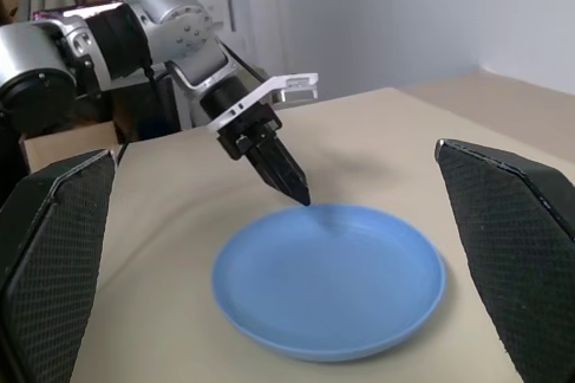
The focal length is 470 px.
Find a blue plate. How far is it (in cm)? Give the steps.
Position in the image: (325, 283)
Endpoints: (213, 283), (444, 283)
Size in pixels = 444 − 213 = 231 px
Actual size ≈ 17.5 cm
Distance from the camera = focal length × actual size / size in pixels = 470 × 17.5 / 231 = 35.6 cm
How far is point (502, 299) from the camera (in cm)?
7.9
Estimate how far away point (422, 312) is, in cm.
31.5
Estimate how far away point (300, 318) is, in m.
0.339
